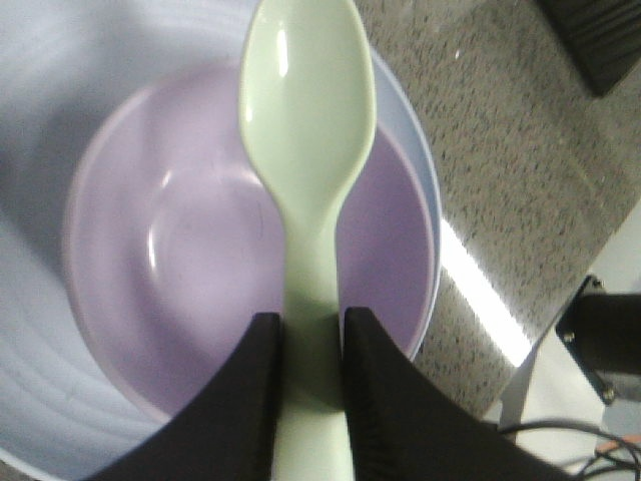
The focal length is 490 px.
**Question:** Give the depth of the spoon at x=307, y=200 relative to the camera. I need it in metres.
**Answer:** 0.126 m.

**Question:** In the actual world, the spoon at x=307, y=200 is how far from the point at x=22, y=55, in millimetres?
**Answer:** 128 mm.

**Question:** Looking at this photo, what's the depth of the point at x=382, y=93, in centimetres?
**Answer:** 24.1 cm.

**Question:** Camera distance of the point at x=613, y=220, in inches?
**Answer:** 13.7 in.

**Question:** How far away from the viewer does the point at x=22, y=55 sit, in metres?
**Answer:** 0.179 m.

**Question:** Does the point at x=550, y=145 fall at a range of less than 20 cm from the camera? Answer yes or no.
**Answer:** No.

